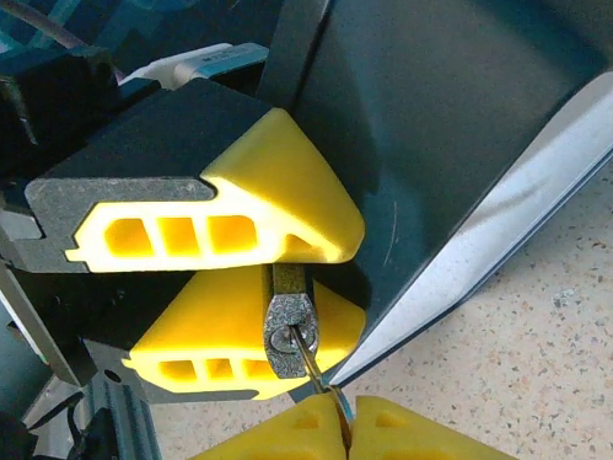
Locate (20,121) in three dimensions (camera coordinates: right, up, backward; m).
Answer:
(-0.069, 0.026, -0.122)

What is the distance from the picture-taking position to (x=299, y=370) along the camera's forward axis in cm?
11.8

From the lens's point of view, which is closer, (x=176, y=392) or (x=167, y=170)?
(x=167, y=170)

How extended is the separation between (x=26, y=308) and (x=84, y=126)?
0.050 meters

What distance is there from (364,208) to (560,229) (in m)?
0.172

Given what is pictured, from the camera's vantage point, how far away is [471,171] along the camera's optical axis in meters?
0.093

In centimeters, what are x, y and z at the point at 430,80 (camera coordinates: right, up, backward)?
(2.4, 2.9, -9.4)

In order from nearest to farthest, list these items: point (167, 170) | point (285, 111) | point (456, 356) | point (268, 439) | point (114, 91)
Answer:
point (268, 439) → point (167, 170) → point (285, 111) → point (114, 91) → point (456, 356)

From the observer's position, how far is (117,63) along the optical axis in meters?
0.625

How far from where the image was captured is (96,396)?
55.3cm

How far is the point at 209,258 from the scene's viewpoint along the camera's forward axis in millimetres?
108

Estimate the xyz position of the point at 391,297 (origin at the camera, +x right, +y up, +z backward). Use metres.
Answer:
(0.022, -0.017, -0.123)

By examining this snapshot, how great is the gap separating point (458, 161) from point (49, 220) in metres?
0.086

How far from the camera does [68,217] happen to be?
4.12 inches

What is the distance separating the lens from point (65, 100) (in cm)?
12.9

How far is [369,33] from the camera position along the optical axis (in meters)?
0.101

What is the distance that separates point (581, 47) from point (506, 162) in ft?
0.073

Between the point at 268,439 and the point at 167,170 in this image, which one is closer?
the point at 268,439

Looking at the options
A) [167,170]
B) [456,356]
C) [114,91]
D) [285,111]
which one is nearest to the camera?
[167,170]

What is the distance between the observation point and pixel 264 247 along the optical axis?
0.107 m

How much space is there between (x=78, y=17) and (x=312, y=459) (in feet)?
2.138

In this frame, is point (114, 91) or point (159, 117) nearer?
point (159, 117)

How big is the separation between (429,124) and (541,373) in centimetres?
17.0
